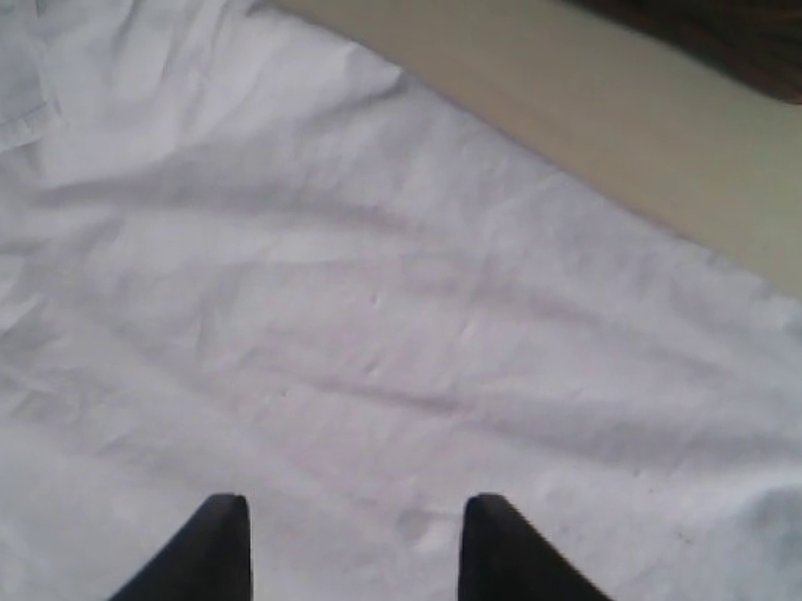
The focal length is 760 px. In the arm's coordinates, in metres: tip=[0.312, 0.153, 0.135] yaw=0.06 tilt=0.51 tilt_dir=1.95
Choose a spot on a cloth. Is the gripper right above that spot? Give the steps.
Cloth: at (243, 265)
Spot straight below the gripper: (418, 477)
Error right in the image ≈ -0.072 m
Error up in the image ≈ 0.082 m
Image right, in the arm's axes = (cos(yaw), sin(yaw)) = (cos(0.06), sin(0.06)) = (0.998, 0.060)
Image up, in the arm's axes = (-sin(yaw), cos(yaw)) = (-0.060, 0.998)
Move = error right × image right + error up × image up = -0.072 × (0.998, 0.060) + 0.082 × (-0.060, 0.998) = (-0.077, 0.078) m
New position = tip + move = (0.312, 0.153) + (-0.077, 0.078) = (0.235, 0.231) m
Length of the move = √((-0.077)² + 0.078²) = 0.110 m
Lined up (within 0.02 m)? 0.110 ≥ 0.02, so no
